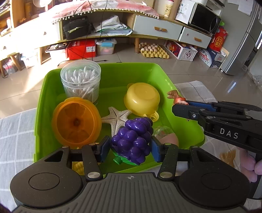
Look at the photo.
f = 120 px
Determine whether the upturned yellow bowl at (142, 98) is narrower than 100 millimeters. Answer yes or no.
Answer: yes
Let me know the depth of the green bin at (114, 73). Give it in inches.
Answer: I'd estimate 10.0 inches.
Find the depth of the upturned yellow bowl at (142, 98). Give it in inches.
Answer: Depth: 9.2 inches.
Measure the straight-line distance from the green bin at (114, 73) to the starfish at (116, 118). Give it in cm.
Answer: About 10.0 centimeters apart.
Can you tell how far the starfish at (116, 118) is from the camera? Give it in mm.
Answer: It's 215 millimeters away.
